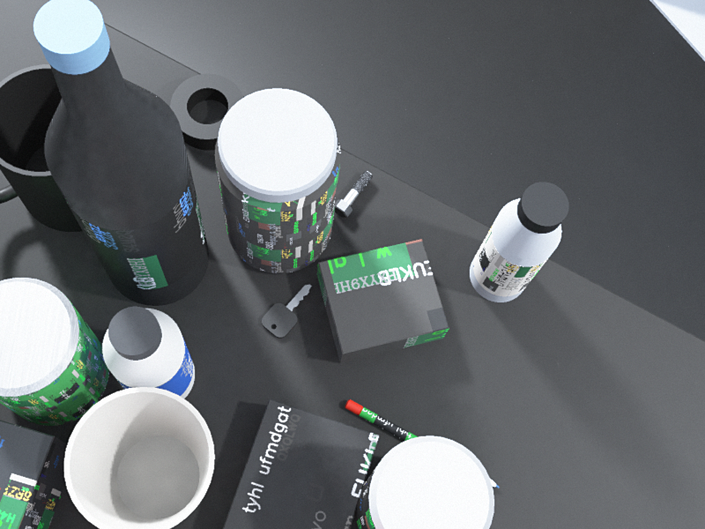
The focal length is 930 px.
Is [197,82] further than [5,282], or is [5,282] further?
[197,82]

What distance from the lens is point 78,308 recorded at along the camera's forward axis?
2.215 ft

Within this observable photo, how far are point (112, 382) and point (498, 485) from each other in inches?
11.13

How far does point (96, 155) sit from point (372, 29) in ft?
4.669

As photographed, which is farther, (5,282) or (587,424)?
(587,424)

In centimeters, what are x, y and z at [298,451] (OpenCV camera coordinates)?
(-3.7, 12.6, 62.6)

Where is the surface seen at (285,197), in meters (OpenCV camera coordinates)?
(-0.041, -0.041, 0.564)

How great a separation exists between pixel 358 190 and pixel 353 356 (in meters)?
0.131

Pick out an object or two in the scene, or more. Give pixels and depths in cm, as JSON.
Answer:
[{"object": "bottle", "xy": [120, 162], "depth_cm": 48.4}, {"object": "cup", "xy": [139, 460], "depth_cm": 63.8}, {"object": "box", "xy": [382, 301], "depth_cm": 66.2}]

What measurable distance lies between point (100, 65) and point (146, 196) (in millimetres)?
98

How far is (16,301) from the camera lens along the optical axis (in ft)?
1.841

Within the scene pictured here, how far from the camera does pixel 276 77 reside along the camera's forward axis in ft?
5.842

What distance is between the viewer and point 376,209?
0.717 m

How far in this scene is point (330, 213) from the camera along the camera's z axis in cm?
63.6

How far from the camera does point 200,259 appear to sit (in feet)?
2.157

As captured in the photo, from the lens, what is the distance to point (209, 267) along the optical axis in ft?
2.271

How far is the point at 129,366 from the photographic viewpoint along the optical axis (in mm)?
564

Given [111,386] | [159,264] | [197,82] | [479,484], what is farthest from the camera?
[197,82]
